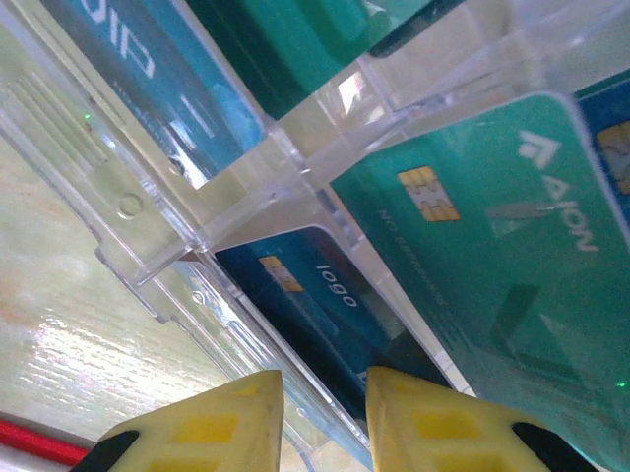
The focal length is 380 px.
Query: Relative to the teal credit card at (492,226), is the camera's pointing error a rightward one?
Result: no
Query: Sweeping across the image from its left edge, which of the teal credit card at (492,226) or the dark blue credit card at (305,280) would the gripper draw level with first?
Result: the dark blue credit card
